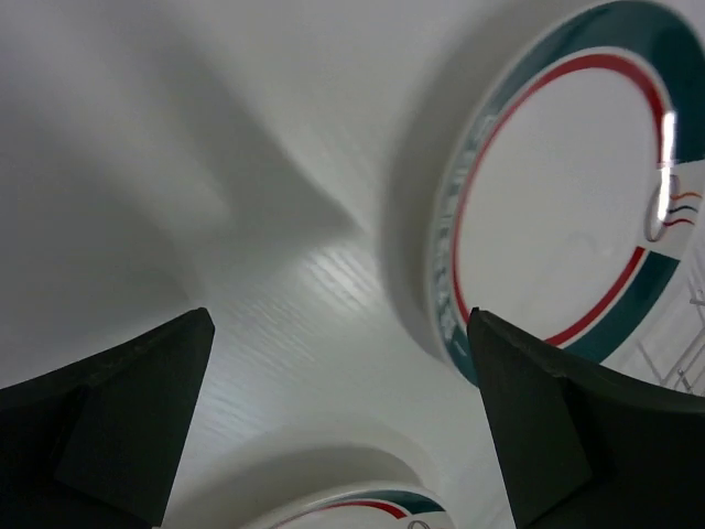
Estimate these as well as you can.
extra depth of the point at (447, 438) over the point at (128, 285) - 10.9 cm
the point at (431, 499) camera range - 22.9 cm
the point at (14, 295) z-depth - 13.0 cm
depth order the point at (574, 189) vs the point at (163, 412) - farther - the point at (574, 189)
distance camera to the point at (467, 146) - 16.7 cm
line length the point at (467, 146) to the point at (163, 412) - 13.8 cm
